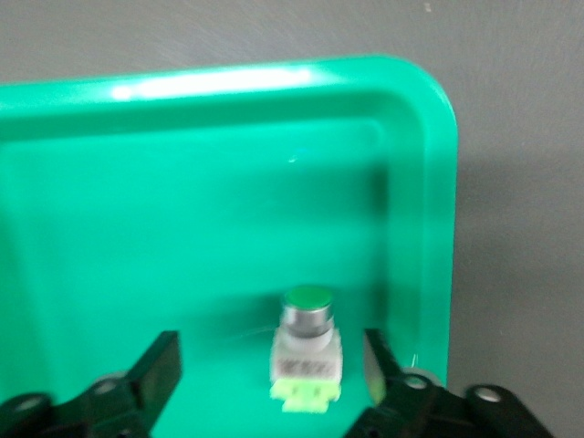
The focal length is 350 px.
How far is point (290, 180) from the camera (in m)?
0.19
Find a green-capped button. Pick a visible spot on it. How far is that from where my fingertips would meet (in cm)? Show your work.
Where the fingertips would meet: at (272, 356), depth: about 16.4 cm
Green-capped button: at (308, 352), depth: about 18.7 cm
Forward = object depth - fingertip depth = 18.7 - 16.4 = 2.3 cm
Right of the fingertips: about 1.8 cm
Down from the fingertips: about 0.6 cm
Total distance = sqrt(forward^2 + right^2 + down^2) = sqrt(2.3^2 + 1.8^2 + 0.6^2) = 3.0 cm
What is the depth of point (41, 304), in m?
0.21
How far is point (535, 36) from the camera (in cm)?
16.7
